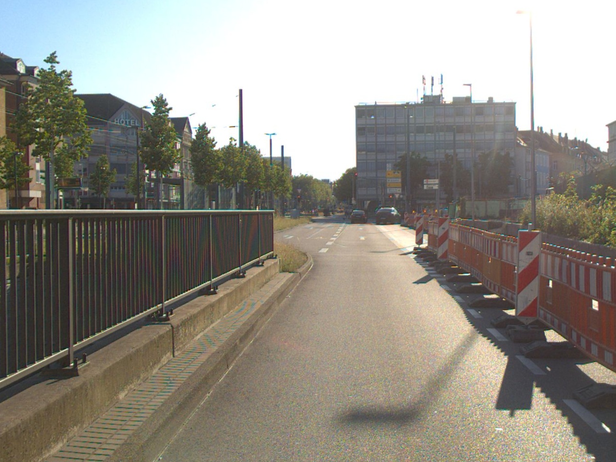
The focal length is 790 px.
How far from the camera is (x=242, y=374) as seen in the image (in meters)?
7.45

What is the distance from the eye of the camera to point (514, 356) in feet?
27.4

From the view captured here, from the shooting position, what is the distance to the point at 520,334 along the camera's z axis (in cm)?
952

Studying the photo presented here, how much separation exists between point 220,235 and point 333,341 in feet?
8.27

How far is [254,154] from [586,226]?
145 ft

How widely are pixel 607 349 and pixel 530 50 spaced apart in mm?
24168

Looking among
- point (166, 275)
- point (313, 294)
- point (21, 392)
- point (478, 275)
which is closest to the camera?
point (21, 392)

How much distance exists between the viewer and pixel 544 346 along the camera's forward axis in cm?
845

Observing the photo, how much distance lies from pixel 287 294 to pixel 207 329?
520 centimetres

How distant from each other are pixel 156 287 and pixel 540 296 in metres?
5.22

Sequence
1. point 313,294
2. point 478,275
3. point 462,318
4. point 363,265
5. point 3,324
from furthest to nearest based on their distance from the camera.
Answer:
point 363,265 > point 478,275 > point 313,294 > point 462,318 > point 3,324

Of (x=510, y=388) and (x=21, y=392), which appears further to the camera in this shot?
(x=510, y=388)

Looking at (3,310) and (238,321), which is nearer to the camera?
(3,310)

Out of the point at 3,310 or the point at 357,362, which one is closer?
the point at 3,310

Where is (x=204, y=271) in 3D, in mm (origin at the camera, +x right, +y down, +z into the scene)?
(-1261, 471, 9771)

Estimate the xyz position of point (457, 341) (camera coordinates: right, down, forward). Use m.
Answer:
(1.81, 1.27, 9.50)

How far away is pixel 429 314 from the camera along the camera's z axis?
38.5 feet

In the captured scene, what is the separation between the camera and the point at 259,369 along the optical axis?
7763 mm

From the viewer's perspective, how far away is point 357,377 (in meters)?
7.35

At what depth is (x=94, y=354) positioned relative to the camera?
5.78 m

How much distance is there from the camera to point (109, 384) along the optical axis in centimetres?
545

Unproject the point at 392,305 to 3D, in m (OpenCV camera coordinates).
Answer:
(1.37, 1.16, 12.79)

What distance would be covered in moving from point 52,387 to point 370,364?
3.73m
